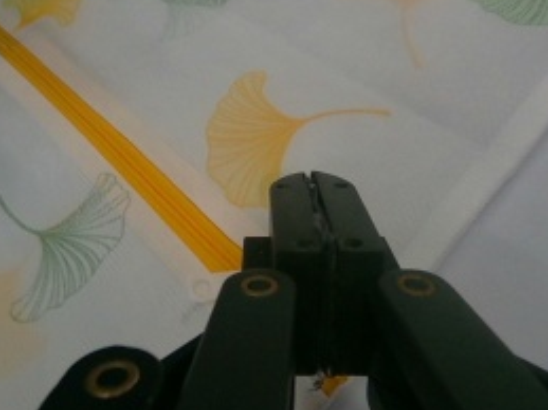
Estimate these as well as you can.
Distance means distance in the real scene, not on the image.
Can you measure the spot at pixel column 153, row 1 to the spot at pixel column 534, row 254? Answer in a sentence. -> The spot at pixel column 153, row 1 and the spot at pixel column 534, row 254 are 17.8 centimetres apart.
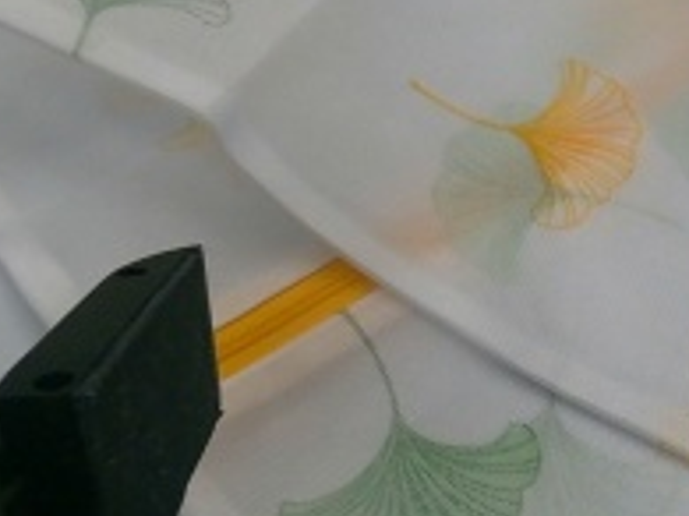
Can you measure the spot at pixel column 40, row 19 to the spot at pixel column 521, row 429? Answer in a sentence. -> The spot at pixel column 40, row 19 and the spot at pixel column 521, row 429 are 14.2 centimetres apart.
